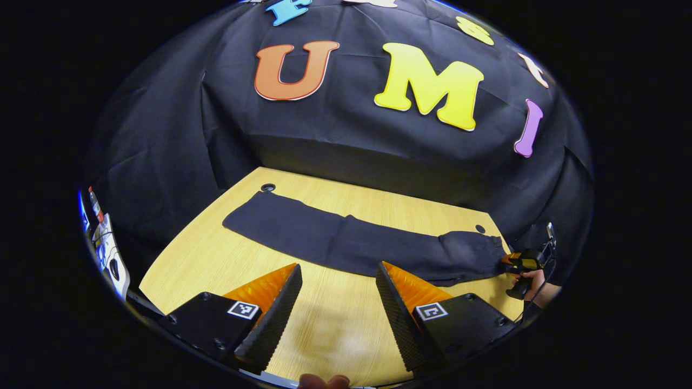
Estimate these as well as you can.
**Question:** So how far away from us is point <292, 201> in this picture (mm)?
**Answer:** 523mm, roughly.

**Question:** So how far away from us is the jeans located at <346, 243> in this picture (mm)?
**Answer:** 404mm, roughly.

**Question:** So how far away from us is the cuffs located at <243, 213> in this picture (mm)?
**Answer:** 427mm, roughly.

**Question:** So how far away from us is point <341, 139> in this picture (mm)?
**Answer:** 523mm, roughly.

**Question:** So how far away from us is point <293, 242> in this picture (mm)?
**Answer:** 384mm, roughly.

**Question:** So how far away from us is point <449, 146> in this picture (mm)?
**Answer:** 463mm, roughly.

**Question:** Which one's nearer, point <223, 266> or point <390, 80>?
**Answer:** It looks like point <223, 266> is nearer.

